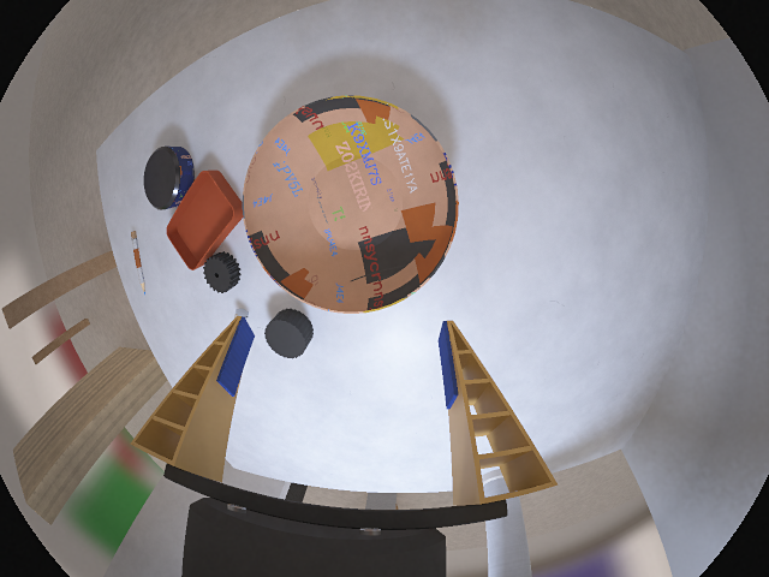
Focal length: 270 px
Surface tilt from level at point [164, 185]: 0 degrees
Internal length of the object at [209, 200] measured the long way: 11.7 cm
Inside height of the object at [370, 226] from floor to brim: 5.5 cm
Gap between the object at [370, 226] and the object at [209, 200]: 4.5 cm
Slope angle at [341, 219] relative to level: 0 degrees
